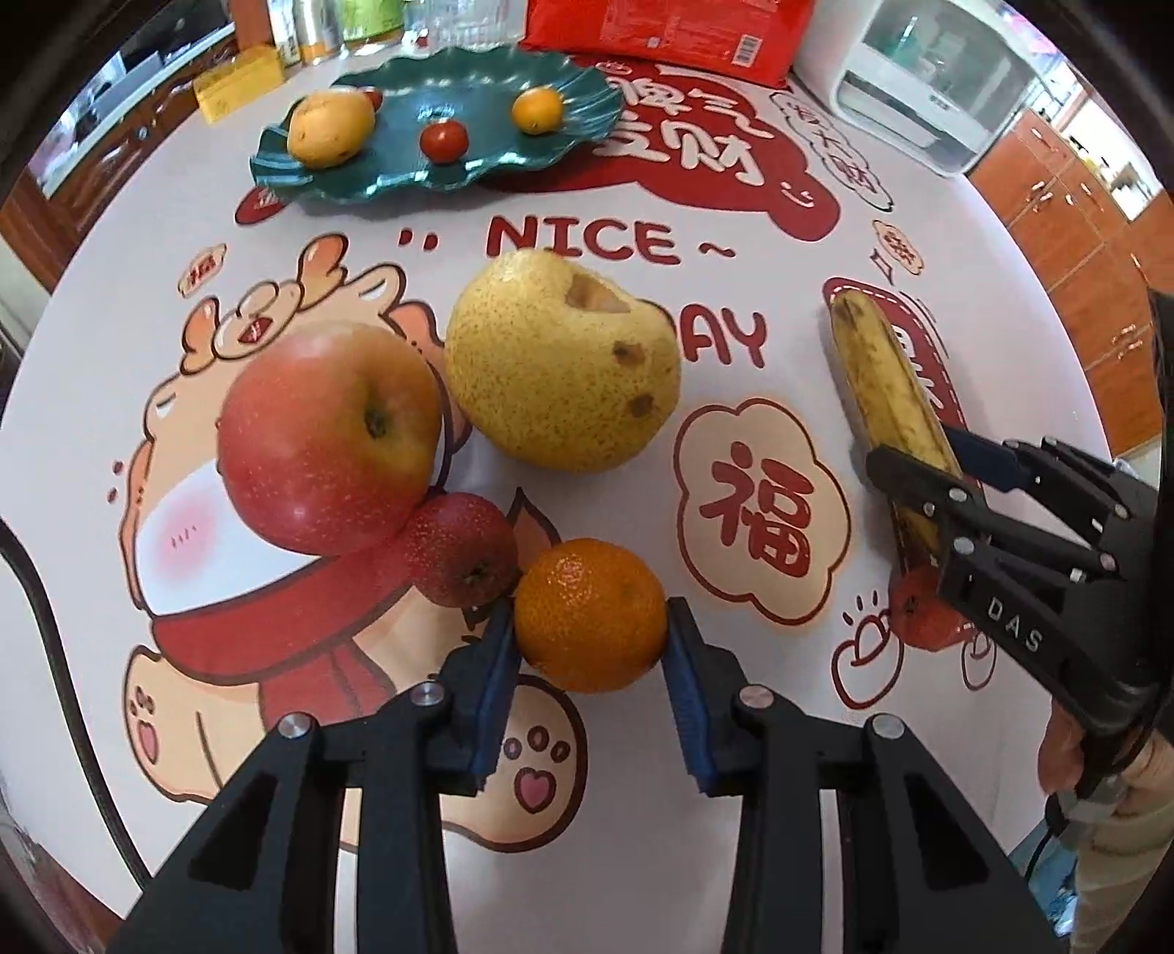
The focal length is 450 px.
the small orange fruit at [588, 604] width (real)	3.6 cm
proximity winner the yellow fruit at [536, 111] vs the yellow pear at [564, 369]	The yellow pear
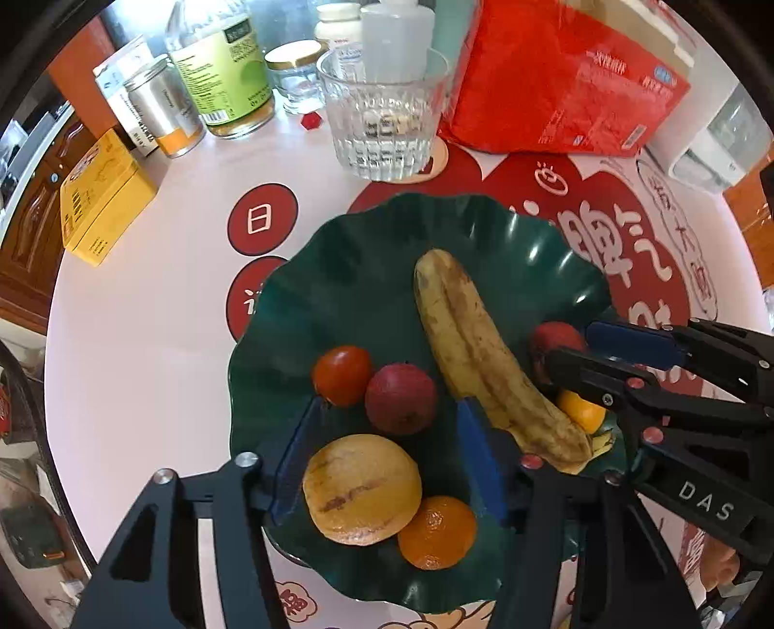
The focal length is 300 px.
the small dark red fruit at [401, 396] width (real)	3.2 cm
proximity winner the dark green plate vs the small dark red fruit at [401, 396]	The small dark red fruit
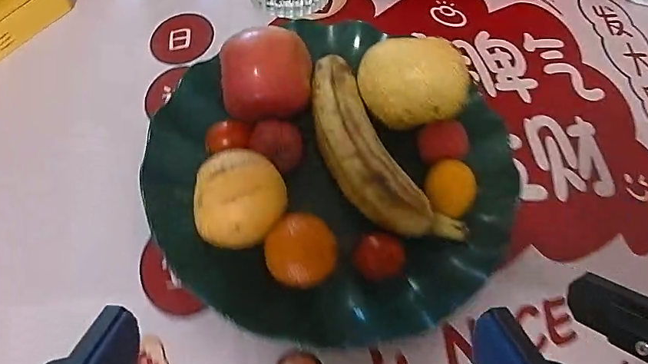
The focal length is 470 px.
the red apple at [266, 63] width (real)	5.7 cm
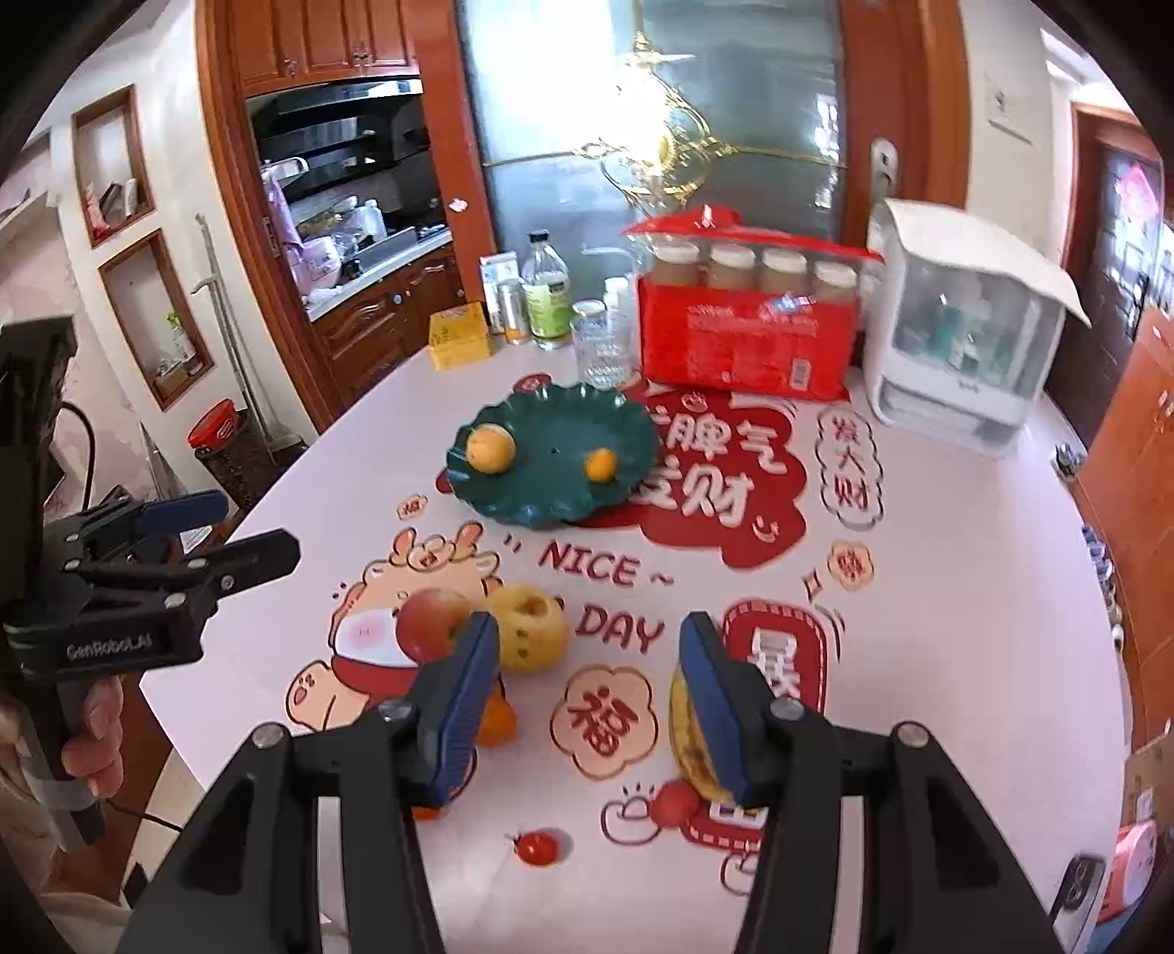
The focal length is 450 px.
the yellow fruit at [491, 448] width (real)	5.5 cm
